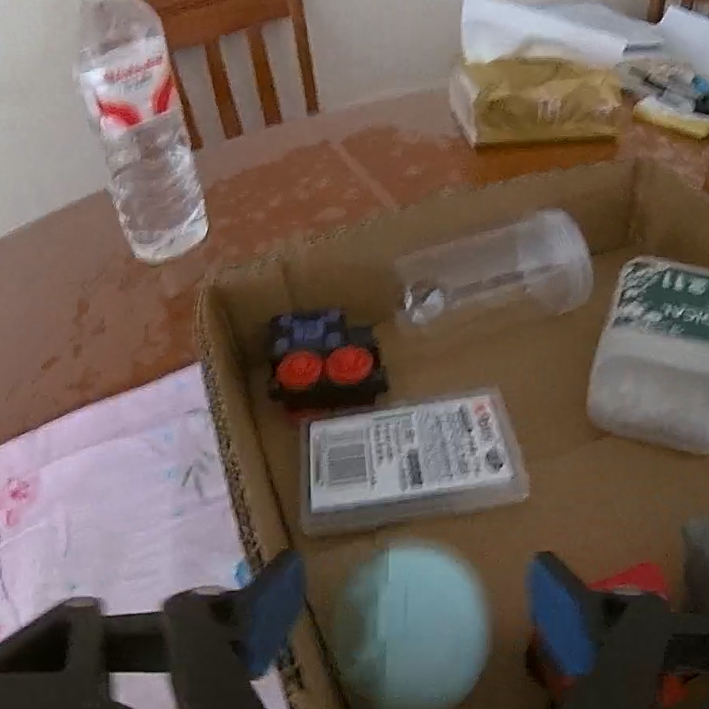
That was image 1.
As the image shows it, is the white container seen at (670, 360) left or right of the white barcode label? Right.
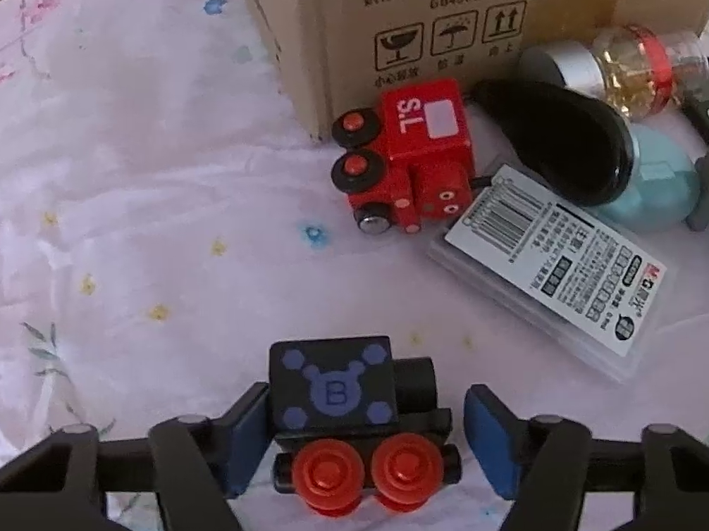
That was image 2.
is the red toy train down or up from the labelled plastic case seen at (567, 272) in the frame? Up.
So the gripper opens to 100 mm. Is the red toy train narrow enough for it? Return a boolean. True
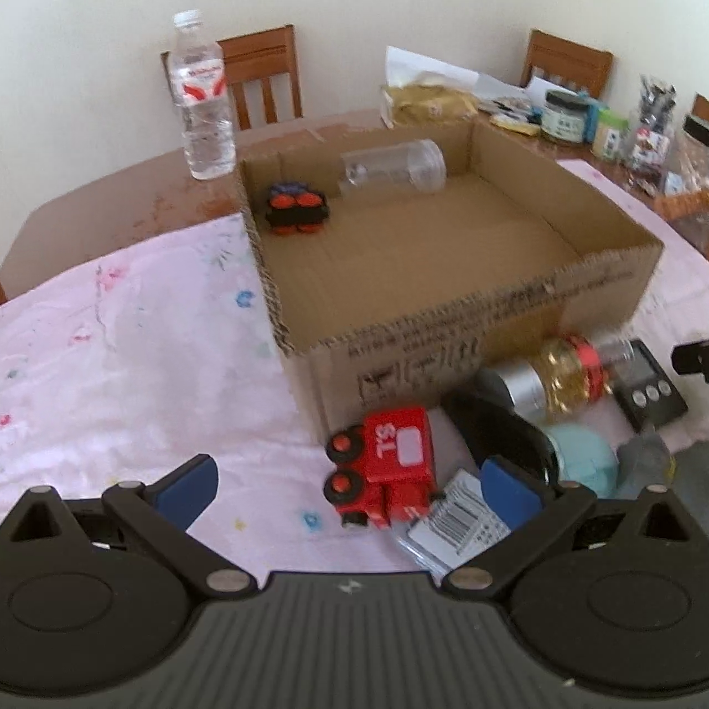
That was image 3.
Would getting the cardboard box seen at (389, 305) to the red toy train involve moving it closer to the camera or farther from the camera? Closer.
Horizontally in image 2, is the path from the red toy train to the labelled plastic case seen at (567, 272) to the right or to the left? Right.
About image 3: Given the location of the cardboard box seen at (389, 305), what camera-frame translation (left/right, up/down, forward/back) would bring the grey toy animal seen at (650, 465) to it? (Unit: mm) 120 mm left; 86 mm up; 112 mm forward.
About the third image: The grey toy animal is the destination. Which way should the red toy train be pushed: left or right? Right.
